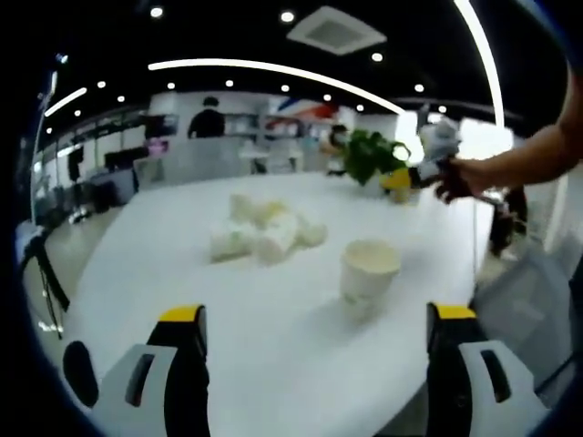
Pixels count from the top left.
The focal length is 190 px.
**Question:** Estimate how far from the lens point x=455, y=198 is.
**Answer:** about 0.311 m

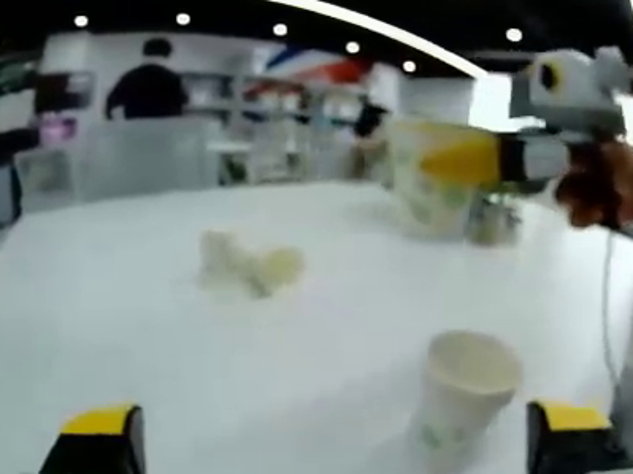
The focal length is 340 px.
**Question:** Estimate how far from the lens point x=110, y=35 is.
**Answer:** about 3.639 m

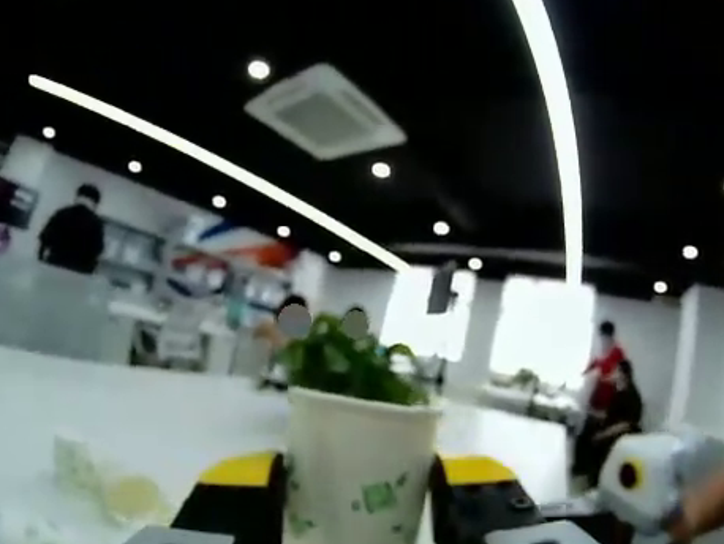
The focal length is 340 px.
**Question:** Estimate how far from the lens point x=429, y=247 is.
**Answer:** about 5.439 m

